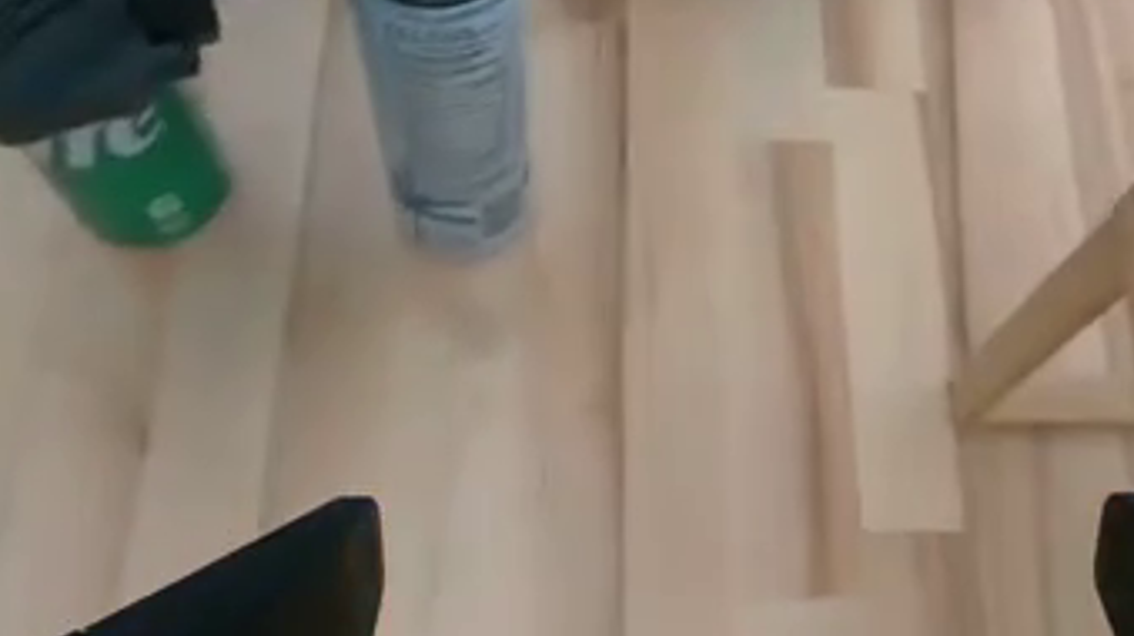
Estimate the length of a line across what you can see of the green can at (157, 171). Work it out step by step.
Real size ≈ 5.7 cm
Opposite edges: (72, 206), (214, 148)
Size in the image = √((214 − 72)² + (206 − 148)²) = 153 px
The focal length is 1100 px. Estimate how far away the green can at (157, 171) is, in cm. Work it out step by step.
Distance = focal length × real size / size in the image = 1100 × 5.7 / 153 = 41.0 cm
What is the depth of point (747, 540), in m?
0.42
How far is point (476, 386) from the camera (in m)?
0.44
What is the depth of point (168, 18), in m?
0.29
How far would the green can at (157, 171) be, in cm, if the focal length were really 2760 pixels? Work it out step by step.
Distance = focal length × real size / size in the image = 2760 × 5.7 / 153 = 102.8 cm
